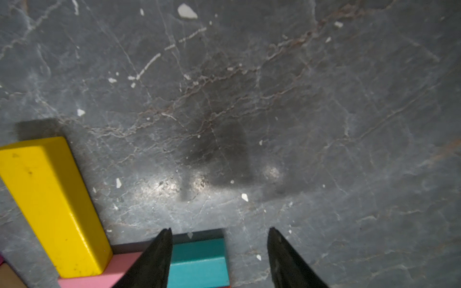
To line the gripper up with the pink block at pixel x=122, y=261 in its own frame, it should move 7.6 cm to the left and 3.9 cm down.
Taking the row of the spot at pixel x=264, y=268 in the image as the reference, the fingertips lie above it.
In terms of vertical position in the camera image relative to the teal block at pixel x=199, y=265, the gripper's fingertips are further up.
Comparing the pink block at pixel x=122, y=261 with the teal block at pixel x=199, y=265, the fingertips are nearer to the teal block.
